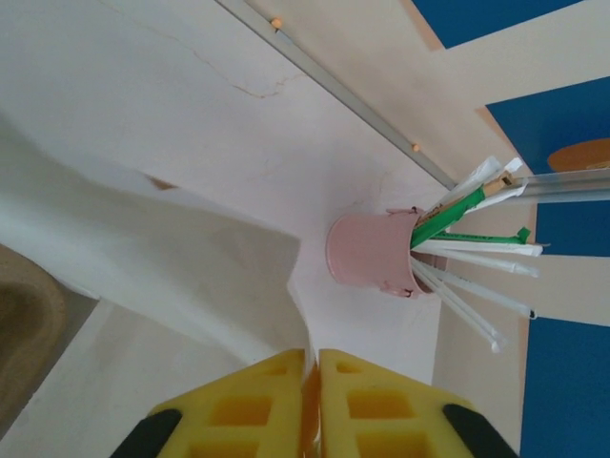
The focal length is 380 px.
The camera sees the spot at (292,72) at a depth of 42.8 cm.
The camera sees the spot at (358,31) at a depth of 42.0 cm.
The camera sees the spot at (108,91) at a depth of 29.0 cm.
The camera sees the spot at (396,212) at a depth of 43.2 cm.
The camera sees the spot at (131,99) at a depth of 30.2 cm.
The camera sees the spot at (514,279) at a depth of 69.0 cm.
